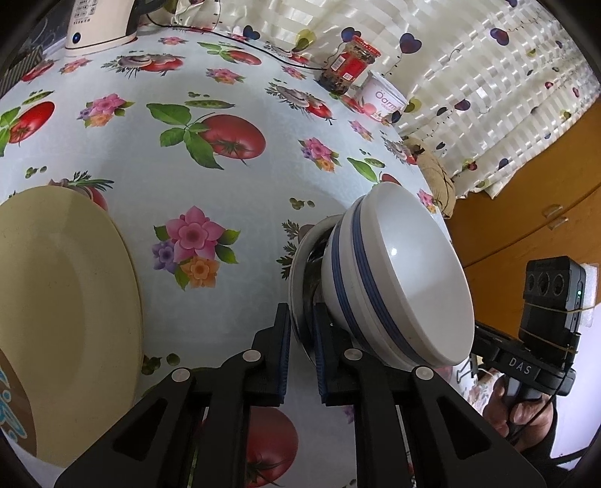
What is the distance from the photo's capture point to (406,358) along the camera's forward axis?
0.089 m

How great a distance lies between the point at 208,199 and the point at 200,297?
0.072 metres

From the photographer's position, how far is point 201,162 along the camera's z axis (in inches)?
6.47

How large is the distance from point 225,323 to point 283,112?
252mm

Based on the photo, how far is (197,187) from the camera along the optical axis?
0.154 m

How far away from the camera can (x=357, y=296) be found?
3.65 inches

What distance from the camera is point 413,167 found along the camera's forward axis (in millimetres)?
412

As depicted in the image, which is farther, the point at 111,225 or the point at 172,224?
the point at 172,224

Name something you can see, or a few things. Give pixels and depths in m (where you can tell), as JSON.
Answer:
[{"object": "white kettle", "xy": [101, 22]}, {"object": "shiny metal plate", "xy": [298, 262], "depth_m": 0.131}, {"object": "red-lidded jar", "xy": [349, 63], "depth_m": 0.319}, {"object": "large cream plate", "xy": [63, 300]}, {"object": "yogurt tub", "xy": [382, 98], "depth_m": 0.378}]

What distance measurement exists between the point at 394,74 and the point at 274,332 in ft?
2.176

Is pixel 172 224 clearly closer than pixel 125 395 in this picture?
No

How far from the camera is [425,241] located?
0.480 feet

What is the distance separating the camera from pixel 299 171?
0.720 ft

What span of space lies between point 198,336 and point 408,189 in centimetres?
37.4

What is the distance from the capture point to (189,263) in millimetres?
132

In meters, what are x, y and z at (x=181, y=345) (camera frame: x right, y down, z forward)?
(-0.066, 0.053, 0.111)

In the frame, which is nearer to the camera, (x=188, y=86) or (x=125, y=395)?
(x=125, y=395)

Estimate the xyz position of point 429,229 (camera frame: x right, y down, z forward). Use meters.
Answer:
(0.095, -0.017, 0.147)
